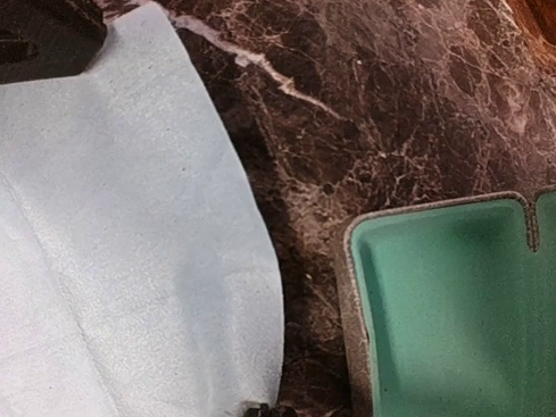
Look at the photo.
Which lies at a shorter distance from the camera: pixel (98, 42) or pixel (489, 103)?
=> pixel (98, 42)
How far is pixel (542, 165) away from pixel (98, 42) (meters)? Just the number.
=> 0.155
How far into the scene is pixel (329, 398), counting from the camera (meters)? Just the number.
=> 0.118
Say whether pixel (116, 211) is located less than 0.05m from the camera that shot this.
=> nope
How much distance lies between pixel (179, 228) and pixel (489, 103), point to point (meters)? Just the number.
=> 0.119
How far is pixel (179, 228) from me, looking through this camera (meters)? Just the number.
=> 0.117
